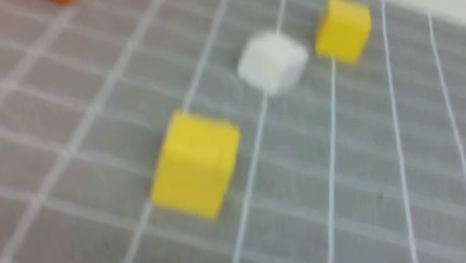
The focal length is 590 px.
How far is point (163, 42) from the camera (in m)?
0.41
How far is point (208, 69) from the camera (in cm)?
39.9
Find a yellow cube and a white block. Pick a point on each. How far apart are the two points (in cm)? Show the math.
Yellow cube: pixel (194, 172), depth ≈ 27.8 cm
White block: pixel (273, 60), depth ≈ 38.4 cm
Difference in the image plane ≈ 8.0 cm
Depth difference = 38.4 - 27.8 = 10.6 cm
Distance = √(difference in the image plane² + depth difference²) = √(8.0² + 10.6²) = 13.3 cm
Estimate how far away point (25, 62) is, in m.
0.35
